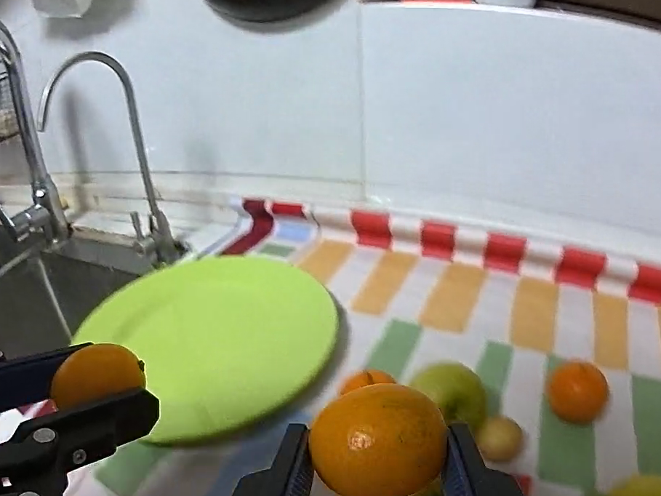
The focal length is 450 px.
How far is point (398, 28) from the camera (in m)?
0.343
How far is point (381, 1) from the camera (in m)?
0.366
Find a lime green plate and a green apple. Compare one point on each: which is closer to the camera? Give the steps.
Lime green plate: at (230, 337), depth ≈ 33.6 cm
Green apple: at (452, 387), depth ≈ 24.2 cm
Depths: 24.2 < 33.6
Closer to the camera: green apple
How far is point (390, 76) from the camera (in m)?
0.374
